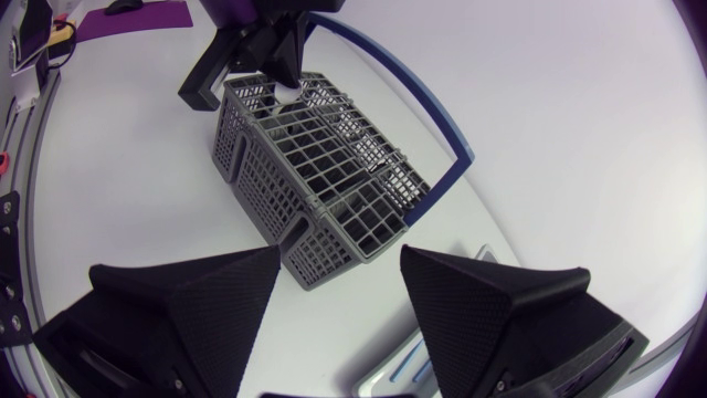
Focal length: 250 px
Tell me the distance from the viewpoint to the pale cutlery handle located at (289, 98). Report lengths in mm. Tell me briefly.
That's 242 mm.
So how far is the pale cutlery handle located at (289, 98) from the basket located at (320, 176)? Report lengths in mm. Tell me briefly.
Somewhere around 95 mm.
How far is the spot at pixel (541, 83) from where the picture was taken? Report lengths in mm. Tell me briefly.
Somewhere near 445 mm.
distance from camera to the basket located at (320, 176)? Report lengths in mm. Tell me briefly.
Depth: 206 mm.
Estimate the true distance between the spot at pixel (453, 187) and the spot at pixel (449, 123). Report lengths in mm. Tell me briefly.
Approximately 459 mm.
Estimate the camera's range to the spot at pixel (360, 348). Report lengths in mm. Tell me briefly.
250 mm.
How far off is the spot at pixel (402, 108) from whoever took this picture? Report lengths in mm. Tell me briefly.
701 mm from the camera.
Which is further off, the spot at pixel (450, 64) or the spot at pixel (449, 123)? Tell me briefly.
I think the spot at pixel (450, 64).
